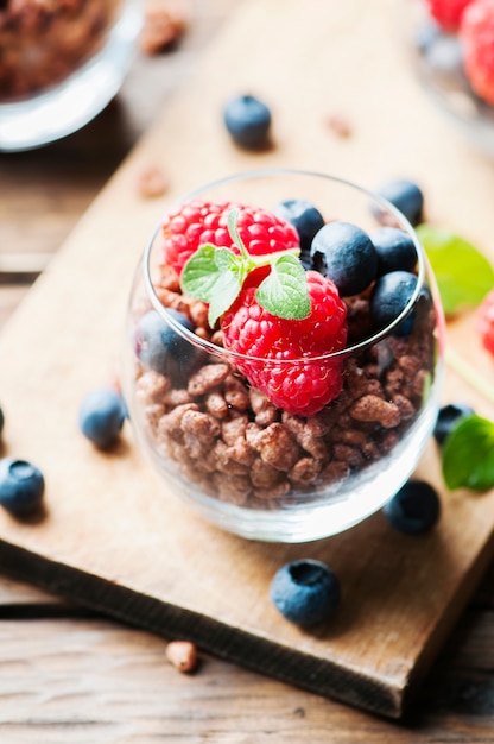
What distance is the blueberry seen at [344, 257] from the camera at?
0.322 m
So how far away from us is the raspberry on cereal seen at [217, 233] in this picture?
0.325 m
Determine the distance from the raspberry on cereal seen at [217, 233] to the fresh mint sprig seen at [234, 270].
0.015 m
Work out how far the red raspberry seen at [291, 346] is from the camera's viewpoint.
0.312 m
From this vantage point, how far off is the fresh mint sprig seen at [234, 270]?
0.312 m
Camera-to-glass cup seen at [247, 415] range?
0.319 m
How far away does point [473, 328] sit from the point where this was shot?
0.408 m
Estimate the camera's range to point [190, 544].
0.366 m
